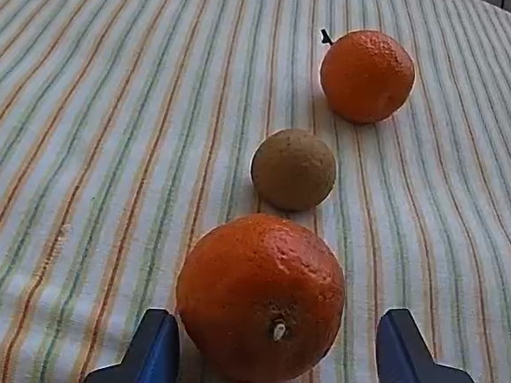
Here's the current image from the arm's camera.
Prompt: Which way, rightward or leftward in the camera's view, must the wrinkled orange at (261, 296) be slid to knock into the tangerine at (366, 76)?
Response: Rightward

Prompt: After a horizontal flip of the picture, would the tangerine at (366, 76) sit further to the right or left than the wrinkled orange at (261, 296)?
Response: Left

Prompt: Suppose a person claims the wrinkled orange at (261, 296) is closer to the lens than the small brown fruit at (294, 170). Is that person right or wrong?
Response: Right

